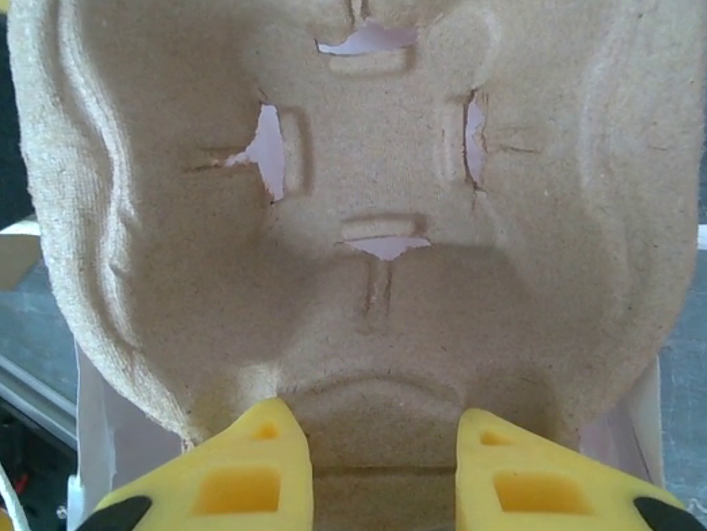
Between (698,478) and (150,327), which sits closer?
(150,327)

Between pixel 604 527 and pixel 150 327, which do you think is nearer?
pixel 604 527

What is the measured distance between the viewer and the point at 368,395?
8.1 cm

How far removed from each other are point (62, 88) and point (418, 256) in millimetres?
65

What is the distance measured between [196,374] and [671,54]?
0.087 meters

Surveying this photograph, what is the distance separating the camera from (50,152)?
0.078 meters

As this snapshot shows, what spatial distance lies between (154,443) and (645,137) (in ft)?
0.408

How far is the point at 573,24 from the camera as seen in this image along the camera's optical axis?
0.076m

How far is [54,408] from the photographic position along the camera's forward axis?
1.566 ft

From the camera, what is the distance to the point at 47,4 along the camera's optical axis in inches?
2.92

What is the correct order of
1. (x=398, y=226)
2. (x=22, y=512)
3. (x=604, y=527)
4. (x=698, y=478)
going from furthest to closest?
(x=22, y=512) > (x=698, y=478) > (x=398, y=226) > (x=604, y=527)

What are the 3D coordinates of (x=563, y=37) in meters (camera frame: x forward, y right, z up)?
(0.078, 0.033, 0.036)

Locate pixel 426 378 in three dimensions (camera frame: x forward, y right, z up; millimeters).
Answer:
(83, 11, -18)

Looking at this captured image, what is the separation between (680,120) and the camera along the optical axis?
7.1 centimetres

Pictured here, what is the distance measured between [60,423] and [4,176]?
428mm

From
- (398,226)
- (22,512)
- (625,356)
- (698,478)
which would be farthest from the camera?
(22,512)

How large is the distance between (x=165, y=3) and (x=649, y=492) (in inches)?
3.92

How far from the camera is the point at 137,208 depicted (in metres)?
0.084

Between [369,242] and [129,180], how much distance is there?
0.046 meters

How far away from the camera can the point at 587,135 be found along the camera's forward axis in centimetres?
7.7

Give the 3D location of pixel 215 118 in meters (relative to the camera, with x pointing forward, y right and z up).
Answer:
(0.097, -0.025, 0.027)

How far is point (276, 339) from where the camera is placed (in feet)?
0.308

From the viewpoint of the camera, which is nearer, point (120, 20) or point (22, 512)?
point (120, 20)
